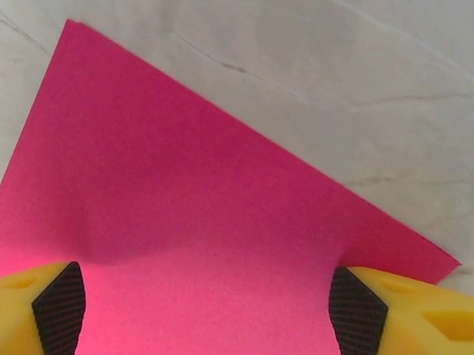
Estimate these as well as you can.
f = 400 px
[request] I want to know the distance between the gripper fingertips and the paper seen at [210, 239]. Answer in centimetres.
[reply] Approximately 1.1 cm.
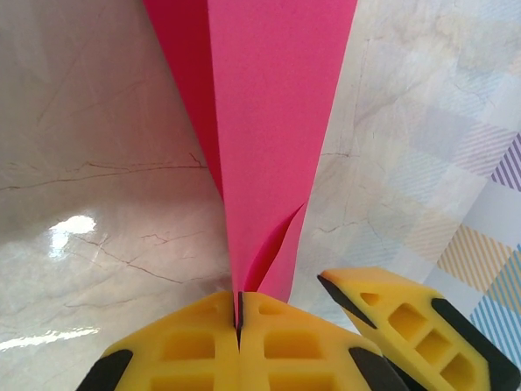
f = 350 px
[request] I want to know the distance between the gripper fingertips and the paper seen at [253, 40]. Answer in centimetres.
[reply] Approximately 7.7 cm.
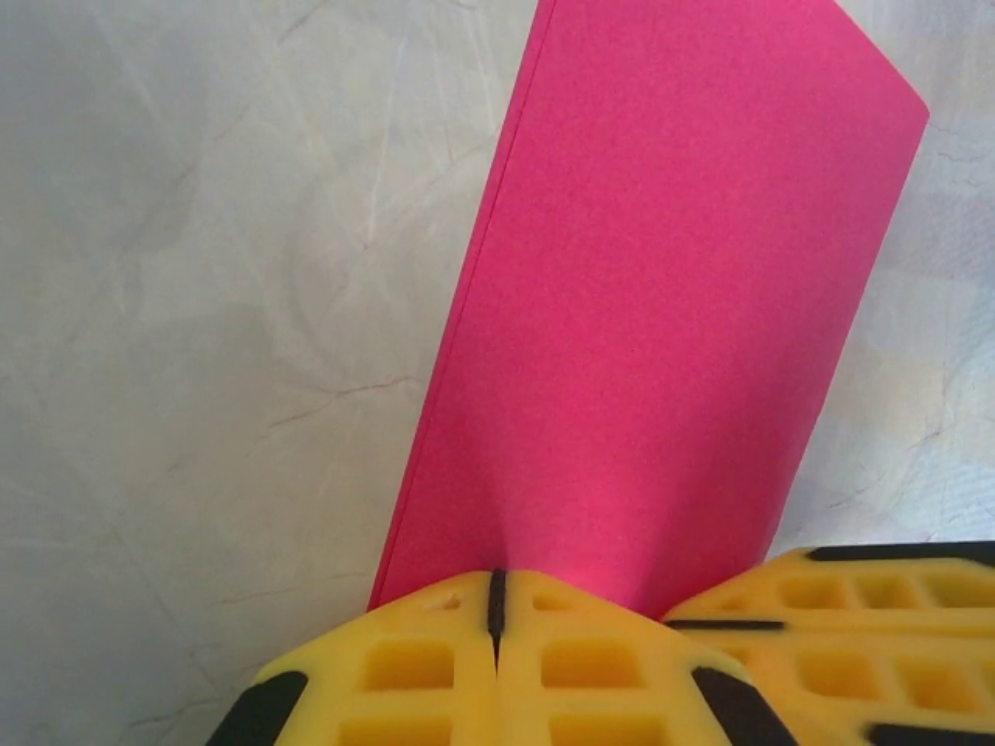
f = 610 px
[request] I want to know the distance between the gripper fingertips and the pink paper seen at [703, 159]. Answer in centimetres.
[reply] Approximately 7.2 cm.
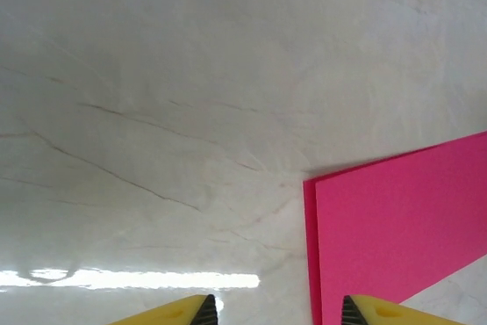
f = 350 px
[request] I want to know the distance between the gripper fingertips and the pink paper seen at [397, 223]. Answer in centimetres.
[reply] Approximately 12.7 cm.
